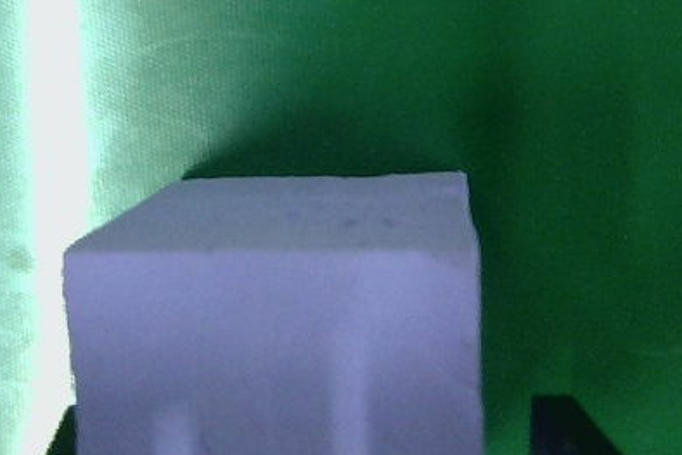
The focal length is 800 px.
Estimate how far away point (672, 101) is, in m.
0.147
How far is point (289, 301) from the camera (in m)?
0.113
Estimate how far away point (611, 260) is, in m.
0.153
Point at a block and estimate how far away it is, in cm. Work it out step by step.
Position in the image: (281, 364)
Edges: (73, 372), (480, 362)
Size in the image = sqrt((480 - 73)**2 + (372 - 362)**2) = 407 px
Actual size ~ 5.9 cm
Distance = focal length * actual size / size in the image = 800 * 5.9 / 407 = 11.6 cm
